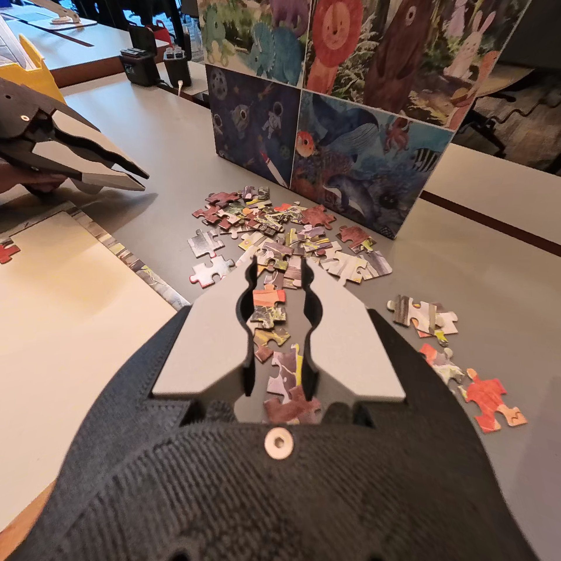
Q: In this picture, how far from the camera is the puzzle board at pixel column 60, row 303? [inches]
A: 8.9 in
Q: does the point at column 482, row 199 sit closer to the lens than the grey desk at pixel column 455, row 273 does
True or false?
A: false
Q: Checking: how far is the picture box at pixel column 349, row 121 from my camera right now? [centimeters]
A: 23.1 cm
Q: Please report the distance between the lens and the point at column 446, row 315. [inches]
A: 8.4 in
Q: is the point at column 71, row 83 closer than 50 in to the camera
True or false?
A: true
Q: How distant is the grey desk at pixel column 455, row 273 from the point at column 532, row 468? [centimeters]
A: 15.8 cm
